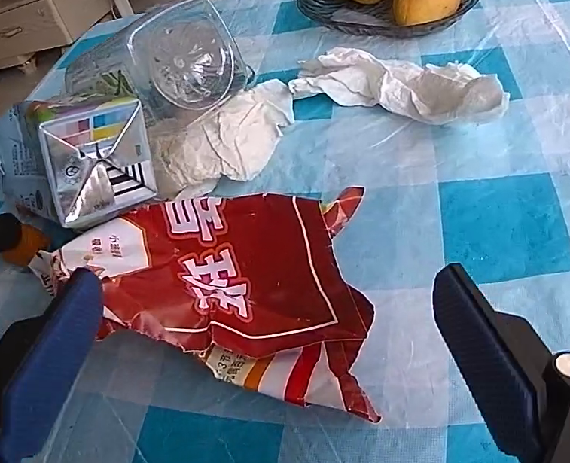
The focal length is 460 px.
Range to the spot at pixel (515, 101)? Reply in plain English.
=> The spot at pixel (515, 101) sits 226 millimetres from the camera.
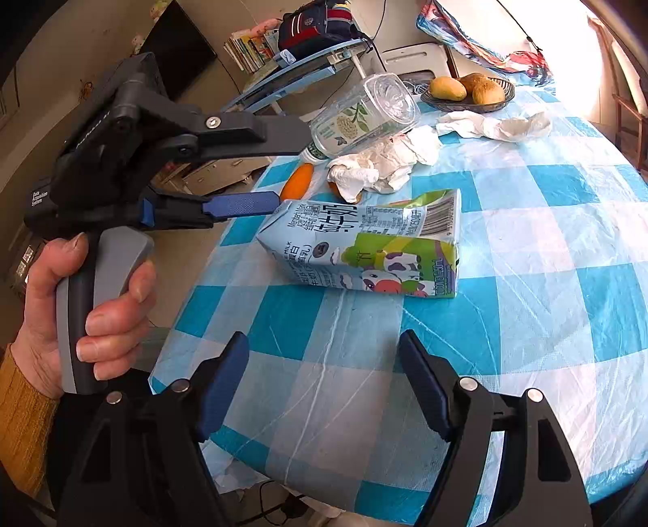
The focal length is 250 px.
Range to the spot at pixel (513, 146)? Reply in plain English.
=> The spot at pixel (513, 146) sits 166 millimetres from the camera.
